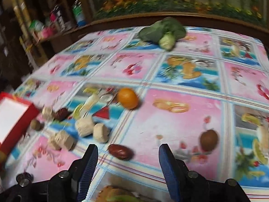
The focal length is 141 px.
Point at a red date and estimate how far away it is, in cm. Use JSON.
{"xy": [120, 152], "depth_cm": 15.2}
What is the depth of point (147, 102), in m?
0.214
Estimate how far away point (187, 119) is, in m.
0.178
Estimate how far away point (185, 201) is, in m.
0.062
